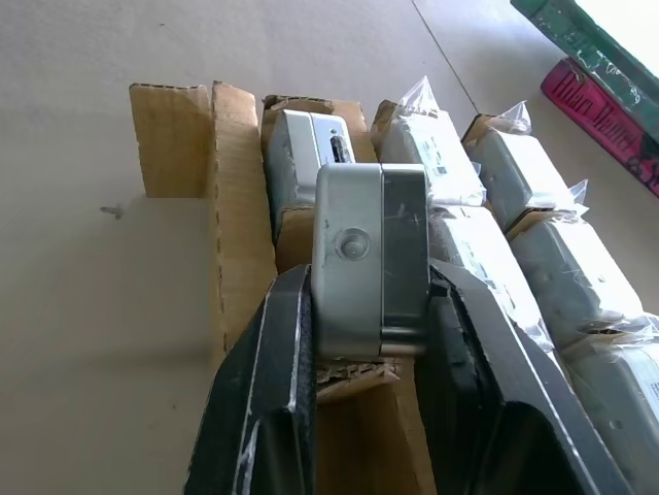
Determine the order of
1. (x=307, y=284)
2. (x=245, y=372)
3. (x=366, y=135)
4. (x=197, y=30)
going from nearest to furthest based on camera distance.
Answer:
(x=245, y=372) → (x=307, y=284) → (x=366, y=135) → (x=197, y=30)

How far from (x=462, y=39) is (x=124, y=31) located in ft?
0.750

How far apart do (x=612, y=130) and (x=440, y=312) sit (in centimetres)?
26.0

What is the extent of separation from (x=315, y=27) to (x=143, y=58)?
0.367ft

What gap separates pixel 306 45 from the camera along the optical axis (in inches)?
9.73

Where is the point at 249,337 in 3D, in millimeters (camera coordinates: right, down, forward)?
(-13, 15, 68)

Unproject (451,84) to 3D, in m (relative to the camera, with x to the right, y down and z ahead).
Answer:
(0.082, -0.106, 0.264)

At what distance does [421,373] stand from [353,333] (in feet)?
0.052

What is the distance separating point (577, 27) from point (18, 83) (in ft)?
1.021

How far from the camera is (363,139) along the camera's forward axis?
6.17 inches

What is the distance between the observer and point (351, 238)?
8.2 centimetres

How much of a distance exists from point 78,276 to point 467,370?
13.4cm

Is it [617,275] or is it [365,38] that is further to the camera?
[365,38]

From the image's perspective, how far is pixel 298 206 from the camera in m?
0.120

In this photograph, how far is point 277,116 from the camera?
0.142 meters

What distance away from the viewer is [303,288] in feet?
0.268

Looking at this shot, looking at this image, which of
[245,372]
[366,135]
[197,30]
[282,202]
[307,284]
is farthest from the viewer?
[197,30]

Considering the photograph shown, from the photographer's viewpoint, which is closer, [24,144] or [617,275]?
[617,275]

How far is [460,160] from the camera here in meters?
0.144

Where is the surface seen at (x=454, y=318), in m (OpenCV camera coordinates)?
(0.022, 0.012, 0.071)

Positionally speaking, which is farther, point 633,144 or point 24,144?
point 633,144

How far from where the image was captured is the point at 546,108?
275 millimetres

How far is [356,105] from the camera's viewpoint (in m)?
0.166
